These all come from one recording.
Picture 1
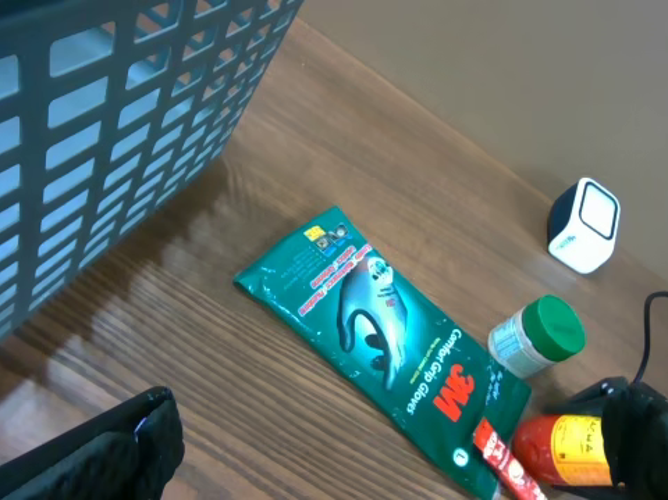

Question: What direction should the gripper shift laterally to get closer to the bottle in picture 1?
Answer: right

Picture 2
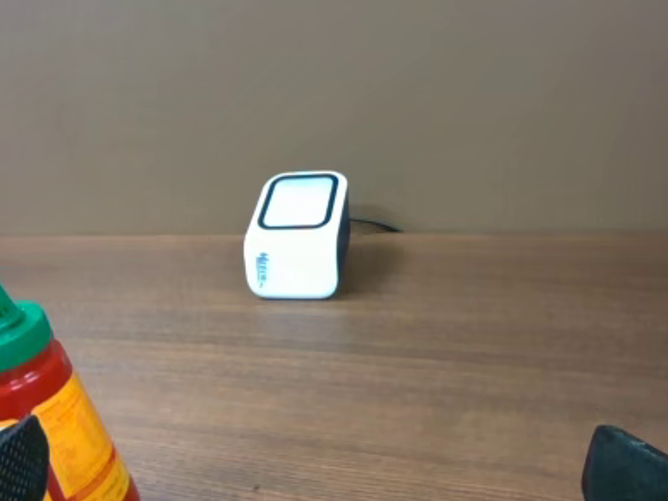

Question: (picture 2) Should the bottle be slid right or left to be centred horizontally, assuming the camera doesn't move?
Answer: right

